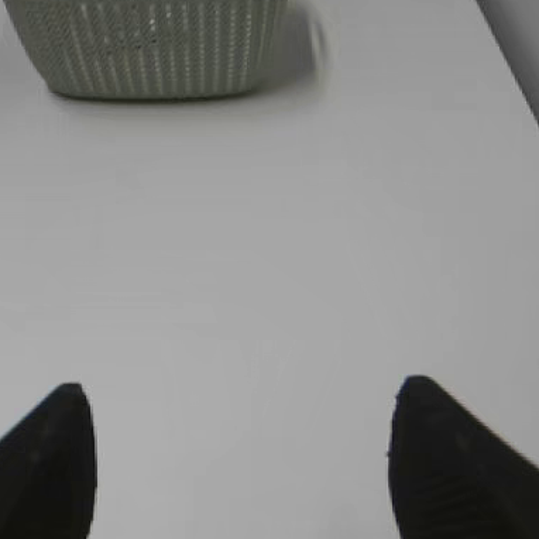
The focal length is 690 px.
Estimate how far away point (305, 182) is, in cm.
45.0
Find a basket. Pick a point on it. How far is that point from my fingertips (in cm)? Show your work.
Where the fingertips would meet: at (247, 437), depth ≈ 12.1 cm
Basket: at (102, 38), depth ≈ 45.1 cm
Ahead = object depth - fingertip depth = 45.1 - 12.1 = 33.0 cm
Right of the fingertips ≈ -9.7 cm
Down from the fingertips ≈ -18.9 cm
Distance = sqrt(ahead^2 + right^2 + down^2) = sqrt(33.0^2 + (-9.7)^2 + (-18.9)^2) = 39.2 cm
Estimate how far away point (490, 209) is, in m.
0.43
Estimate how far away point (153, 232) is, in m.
0.43
